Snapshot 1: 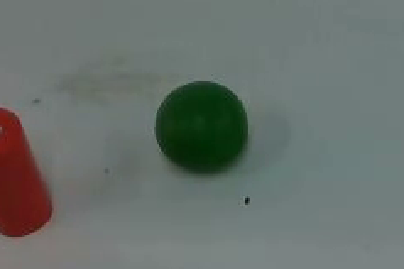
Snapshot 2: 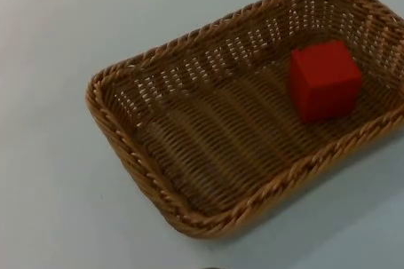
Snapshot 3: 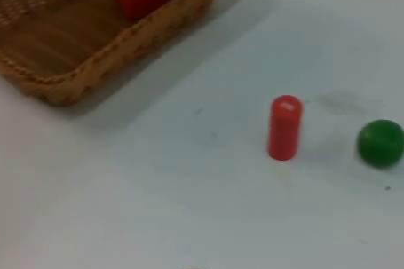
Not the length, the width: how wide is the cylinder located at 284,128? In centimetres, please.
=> 2.7 centimeters
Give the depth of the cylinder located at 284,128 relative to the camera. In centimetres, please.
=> 47.5 centimeters
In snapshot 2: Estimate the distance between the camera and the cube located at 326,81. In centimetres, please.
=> 46.4 centimeters
